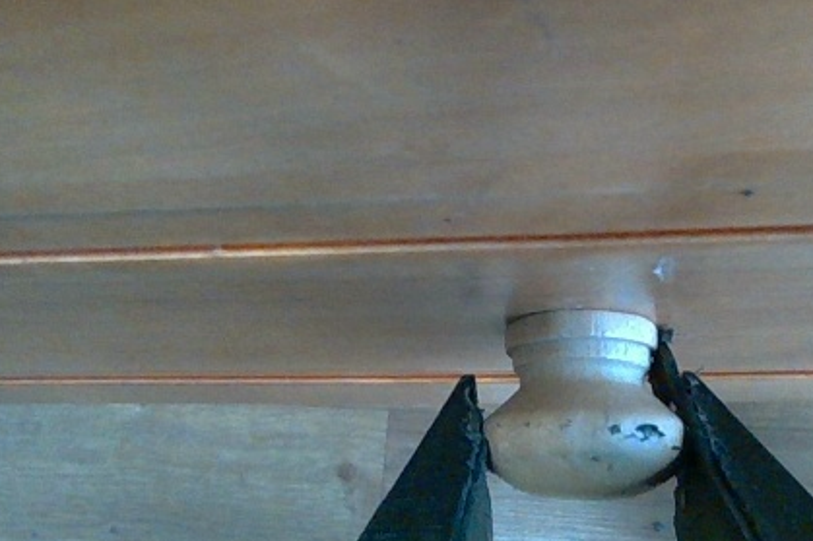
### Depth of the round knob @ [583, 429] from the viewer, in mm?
84 mm.

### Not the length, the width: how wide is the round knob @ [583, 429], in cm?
1.8 cm.

